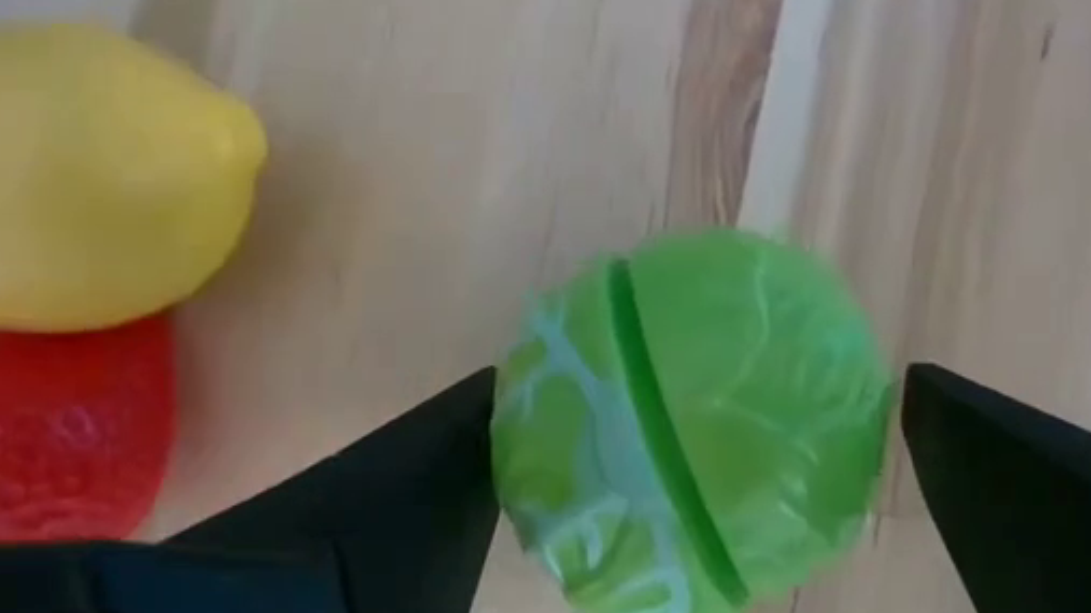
Does the green round produce measure less than 3 cm from side to side?
Answer: No.
Estimate depth: the green round produce. (in centimetres) Answer in a sentence.
Answer: The green round produce sits about 8.0 cm away.
Compute the depth of the lemon in camera coordinates. (in centimetres) Answer in a sentence.
Answer: It's roughly 8.7 cm from the lens.
